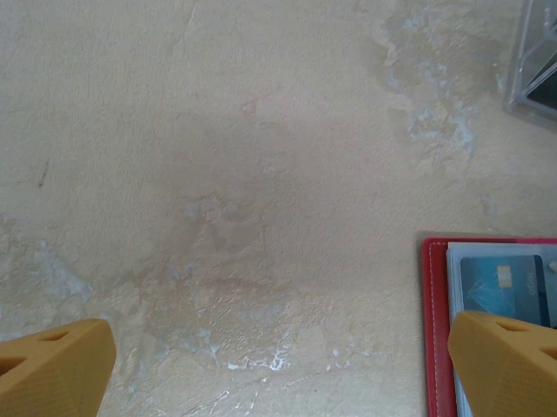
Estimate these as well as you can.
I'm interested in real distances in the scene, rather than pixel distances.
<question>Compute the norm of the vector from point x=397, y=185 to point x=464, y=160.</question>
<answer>0.045 metres.</answer>
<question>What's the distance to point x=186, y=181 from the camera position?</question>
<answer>0.171 metres.</answer>
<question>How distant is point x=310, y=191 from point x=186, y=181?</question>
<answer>0.064 metres.</answer>
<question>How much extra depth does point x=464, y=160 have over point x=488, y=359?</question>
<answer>0.116 metres.</answer>
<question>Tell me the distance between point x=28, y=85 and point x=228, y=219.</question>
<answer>0.121 metres.</answer>
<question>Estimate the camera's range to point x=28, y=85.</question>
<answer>0.168 metres.</answer>
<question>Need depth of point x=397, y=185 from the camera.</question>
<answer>0.186 metres.</answer>
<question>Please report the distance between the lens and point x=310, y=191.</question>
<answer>0.179 metres.</answer>
